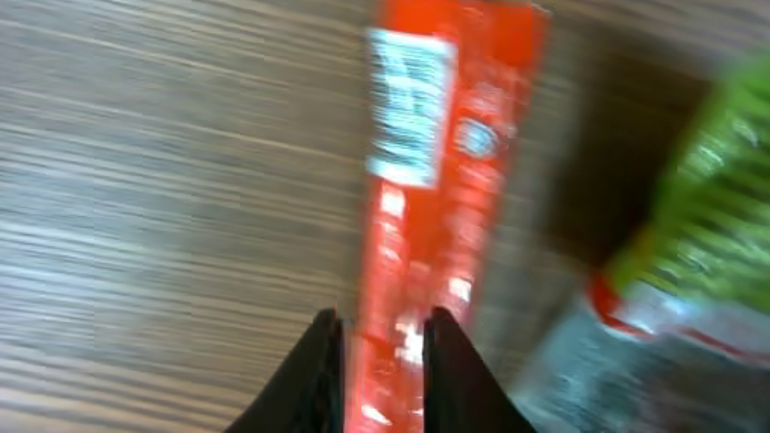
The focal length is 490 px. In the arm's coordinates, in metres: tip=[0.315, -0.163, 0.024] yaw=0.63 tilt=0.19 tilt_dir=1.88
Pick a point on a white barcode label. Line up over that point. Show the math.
White barcode label: at (409, 107)
Going straight down, the gripper lands at: (377, 279)
Offset right in the image ≈ 0.006 m
Offset up in the image ≈ 0.041 m
Image right, in the arm's axes = (cos(yaw), sin(yaw)) = (cos(0.63), sin(0.63)) = (0.808, 0.589)
Image up, in the arm's axes = (-sin(yaw), cos(yaw)) = (-0.589, 0.808)
Move = offset right · image right + offset up · image up = 0.006 · (0.808, 0.589) + 0.041 · (-0.589, 0.808) = (-0.019, 0.037) m
Target = tip + move = (0.315, -0.163) + (-0.019, 0.037) = (0.296, -0.126) m
Distance to move = √((-0.019)² + 0.037²) = 0.042 m
Lined up before moving (within 0.02 m)? 0.042 ≥ 0.02, so no
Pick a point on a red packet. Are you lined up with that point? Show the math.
Red packet: at (441, 175)
Going straight down, the gripper lands at: (377, 279)
Offset right in the image ≈ 0.014 m
Offset up in the image ≈ 0.026 m
Image right, in the arm's axes = (cos(yaw), sin(yaw)) = (cos(0.63), sin(0.63)) = (0.808, 0.589)
Image up, in the arm's axes = (-sin(yaw), cos(yaw)) = (-0.589, 0.808)
Move = offset right · image right + offset up · image up = 0.014 · (0.808, 0.589) + 0.026 · (-0.589, 0.808) = (-0.004, 0.029) m
Target = tip + move = (0.315, -0.163) + (-0.004, 0.029) = (0.311, -0.134) m
Distance to move = √((-0.004)² + 0.029²) = 0.029 m
Lined up (within 0.02 m)? 0.029 ≥ 0.02, so no
